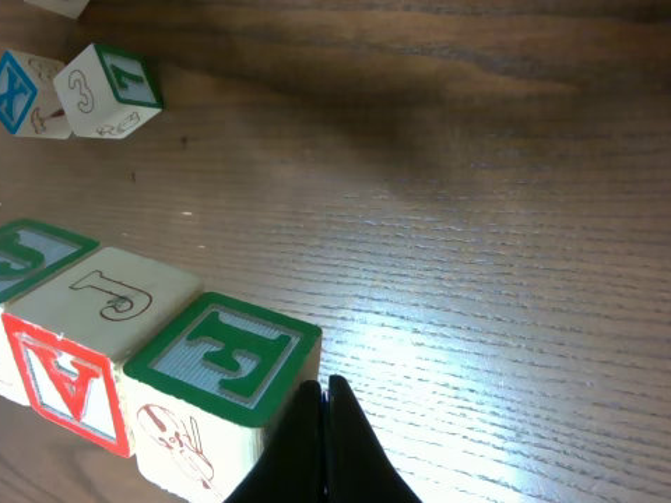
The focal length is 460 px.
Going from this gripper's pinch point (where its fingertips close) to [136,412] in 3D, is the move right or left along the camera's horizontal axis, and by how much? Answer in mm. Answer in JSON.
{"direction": "left", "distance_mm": 33}

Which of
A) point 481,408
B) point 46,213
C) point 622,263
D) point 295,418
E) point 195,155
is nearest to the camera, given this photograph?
point 295,418

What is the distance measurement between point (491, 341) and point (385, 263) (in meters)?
0.050

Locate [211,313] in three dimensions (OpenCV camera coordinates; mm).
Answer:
(-27, 14, 98)

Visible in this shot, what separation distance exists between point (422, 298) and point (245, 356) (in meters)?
0.108

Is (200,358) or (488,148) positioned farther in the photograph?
(488,148)

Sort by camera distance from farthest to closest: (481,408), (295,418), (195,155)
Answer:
(195,155)
(481,408)
(295,418)

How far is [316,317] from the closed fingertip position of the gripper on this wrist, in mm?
107

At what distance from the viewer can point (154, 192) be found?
222mm

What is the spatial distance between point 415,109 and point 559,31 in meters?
0.052

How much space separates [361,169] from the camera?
0.183 metres

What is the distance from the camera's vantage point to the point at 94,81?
0.187 m

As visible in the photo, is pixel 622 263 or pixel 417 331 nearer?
pixel 622 263

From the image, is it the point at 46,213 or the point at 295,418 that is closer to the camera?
the point at 295,418

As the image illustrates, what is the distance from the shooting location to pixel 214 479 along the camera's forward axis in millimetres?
85

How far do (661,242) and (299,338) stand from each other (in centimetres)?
12.9

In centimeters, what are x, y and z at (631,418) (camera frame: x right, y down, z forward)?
(10.4, 5.9, 16.4)

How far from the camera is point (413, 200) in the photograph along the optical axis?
7.01 inches

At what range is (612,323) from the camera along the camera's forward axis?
0.528 ft

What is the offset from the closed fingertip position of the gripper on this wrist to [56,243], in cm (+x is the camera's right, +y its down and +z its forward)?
(-6.3, -3.6, 1.3)

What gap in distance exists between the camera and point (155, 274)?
0.104 meters

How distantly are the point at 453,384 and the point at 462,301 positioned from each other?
35 mm

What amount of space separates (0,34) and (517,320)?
305mm

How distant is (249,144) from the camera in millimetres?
199

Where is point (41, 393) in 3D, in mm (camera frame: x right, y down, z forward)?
(-63, 30, 93)

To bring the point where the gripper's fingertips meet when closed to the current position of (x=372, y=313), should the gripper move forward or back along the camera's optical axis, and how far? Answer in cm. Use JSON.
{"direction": "forward", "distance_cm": 9.7}

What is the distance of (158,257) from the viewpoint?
0.749ft
